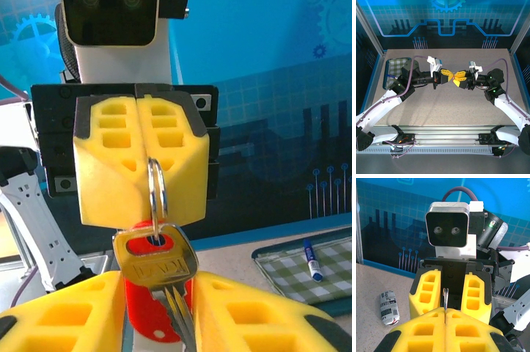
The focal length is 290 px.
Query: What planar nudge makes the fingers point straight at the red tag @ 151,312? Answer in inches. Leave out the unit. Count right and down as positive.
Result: -0.1, +0.3
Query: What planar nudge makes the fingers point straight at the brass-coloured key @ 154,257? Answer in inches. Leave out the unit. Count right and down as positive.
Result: +0.0, -0.6
